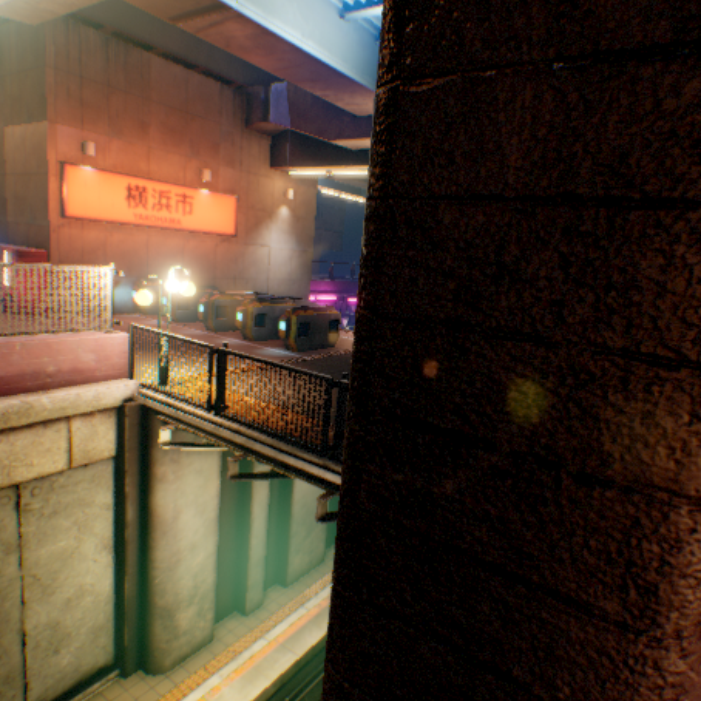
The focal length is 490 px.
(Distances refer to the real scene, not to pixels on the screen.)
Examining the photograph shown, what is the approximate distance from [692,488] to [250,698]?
11556 mm

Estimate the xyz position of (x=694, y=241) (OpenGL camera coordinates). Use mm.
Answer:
(895, 284, -1238)

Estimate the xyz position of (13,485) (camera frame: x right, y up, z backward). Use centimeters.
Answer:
(-552, -222, -843)

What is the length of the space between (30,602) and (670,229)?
11.2 m

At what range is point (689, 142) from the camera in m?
1.22

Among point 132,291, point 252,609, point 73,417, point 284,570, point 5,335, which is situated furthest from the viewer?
point 132,291

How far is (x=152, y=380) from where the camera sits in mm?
10041

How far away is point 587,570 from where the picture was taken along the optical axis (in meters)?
1.48

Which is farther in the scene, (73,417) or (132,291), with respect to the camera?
(132,291)

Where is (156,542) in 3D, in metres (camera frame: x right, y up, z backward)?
(-3.84, -3.84, -10.09)

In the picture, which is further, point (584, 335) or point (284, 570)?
point (284, 570)

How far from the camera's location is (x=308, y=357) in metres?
13.4

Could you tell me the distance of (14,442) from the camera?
8.28m

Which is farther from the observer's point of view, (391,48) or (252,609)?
(252,609)

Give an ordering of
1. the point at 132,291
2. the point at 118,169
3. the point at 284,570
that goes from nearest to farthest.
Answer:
the point at 284,570, the point at 118,169, the point at 132,291

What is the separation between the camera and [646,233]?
1.30 m

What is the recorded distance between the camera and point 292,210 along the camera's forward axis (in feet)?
77.8

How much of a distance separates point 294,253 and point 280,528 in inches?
569

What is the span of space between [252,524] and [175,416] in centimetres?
438

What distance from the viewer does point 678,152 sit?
124 centimetres

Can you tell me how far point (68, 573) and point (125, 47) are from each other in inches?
619

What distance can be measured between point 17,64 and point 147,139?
13.1 ft

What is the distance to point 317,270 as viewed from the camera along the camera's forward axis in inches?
2519
